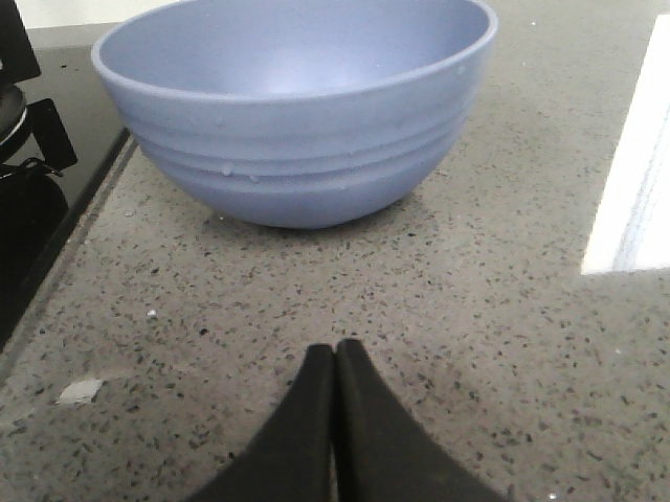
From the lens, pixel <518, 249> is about 19.8 centimeters away.
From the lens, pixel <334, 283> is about 18.8 centimeters away.
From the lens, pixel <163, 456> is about 13.8 centimeters away.
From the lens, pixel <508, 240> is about 20.3 centimeters away.
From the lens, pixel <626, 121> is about 27.8 centimeters away.
